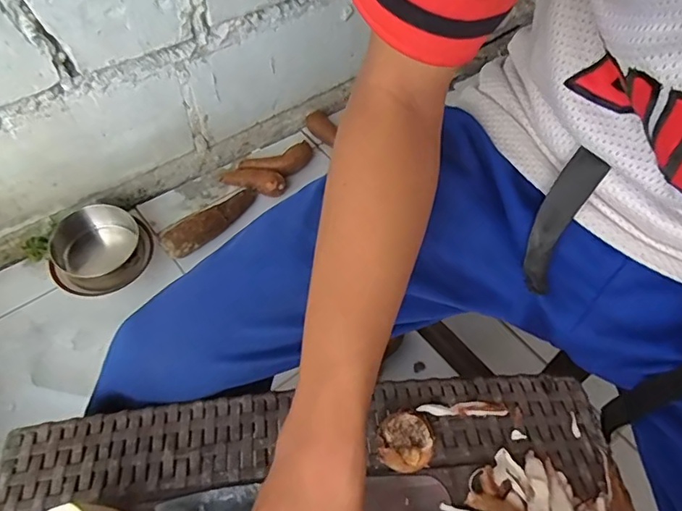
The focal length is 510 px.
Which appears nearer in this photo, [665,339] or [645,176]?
[645,176]

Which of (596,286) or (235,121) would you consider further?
(235,121)

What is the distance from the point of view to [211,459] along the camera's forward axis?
368 millimetres

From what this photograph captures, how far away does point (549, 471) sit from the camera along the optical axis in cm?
36.9

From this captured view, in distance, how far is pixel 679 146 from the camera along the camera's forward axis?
0.821ft

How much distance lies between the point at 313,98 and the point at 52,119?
1.780 feet

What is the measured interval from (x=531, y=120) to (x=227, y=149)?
0.83 meters

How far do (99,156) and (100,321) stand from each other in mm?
301

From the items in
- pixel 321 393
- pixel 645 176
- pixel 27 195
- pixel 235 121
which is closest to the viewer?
pixel 321 393

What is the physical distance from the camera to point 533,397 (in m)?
0.40

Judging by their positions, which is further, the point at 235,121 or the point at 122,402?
the point at 235,121

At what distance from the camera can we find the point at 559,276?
0.38 metres

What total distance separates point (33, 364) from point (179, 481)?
62.2 centimetres

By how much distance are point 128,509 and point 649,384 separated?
0.37 meters

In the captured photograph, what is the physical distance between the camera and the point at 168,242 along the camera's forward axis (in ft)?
3.10

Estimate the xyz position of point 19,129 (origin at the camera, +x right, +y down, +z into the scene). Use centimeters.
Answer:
(-50.5, -19.7, 80.4)

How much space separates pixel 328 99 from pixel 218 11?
1.171ft

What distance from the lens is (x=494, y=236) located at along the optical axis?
0.38 m

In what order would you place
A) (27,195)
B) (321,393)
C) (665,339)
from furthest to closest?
(27,195) > (665,339) > (321,393)

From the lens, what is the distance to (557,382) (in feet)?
1.34

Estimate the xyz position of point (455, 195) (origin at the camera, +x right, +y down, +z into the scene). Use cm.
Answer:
(8.7, -4.6, 39.1)

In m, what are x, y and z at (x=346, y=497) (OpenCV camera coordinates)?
(0.003, 0.114, 0.242)

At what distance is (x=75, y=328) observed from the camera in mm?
866
